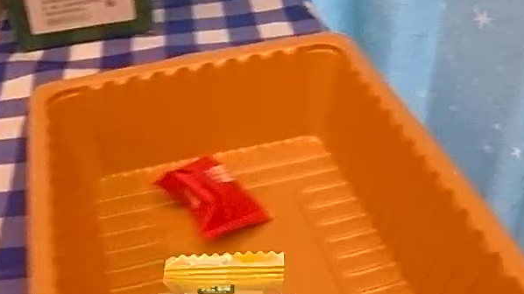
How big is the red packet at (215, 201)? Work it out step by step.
Real size ≈ 5.1 cm
Opposite edges: (182, 166), (239, 228)
Size in pixels = √((239 - 182)² + (228 - 166)²) = 84 px
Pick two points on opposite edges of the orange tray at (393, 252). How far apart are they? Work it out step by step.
Real size ≈ 22.7 cm
Opposite edges: (29, 195), (484, 203)
Size in pixels = √((484 - 29)² + (203 - 195)²) = 455 px
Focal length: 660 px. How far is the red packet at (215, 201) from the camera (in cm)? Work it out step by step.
Distance = focal length × real size / size in pixels = 660 × 5.1 / 84 = 40.1 cm
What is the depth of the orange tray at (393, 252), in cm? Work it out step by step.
Distance = focal length × real size / size in pixels = 660 × 22.7 / 455 = 32.9 cm
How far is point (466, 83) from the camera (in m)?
0.906
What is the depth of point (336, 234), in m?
0.381
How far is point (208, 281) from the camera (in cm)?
14.9
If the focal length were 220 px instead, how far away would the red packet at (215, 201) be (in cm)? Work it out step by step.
Distance = focal length × real size / size in pixels = 220 × 5.1 / 84 = 13.4 cm
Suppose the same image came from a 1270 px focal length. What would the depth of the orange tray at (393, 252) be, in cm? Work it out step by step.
Distance = focal length × real size / size in pixels = 1270 × 22.7 / 455 = 63.4 cm
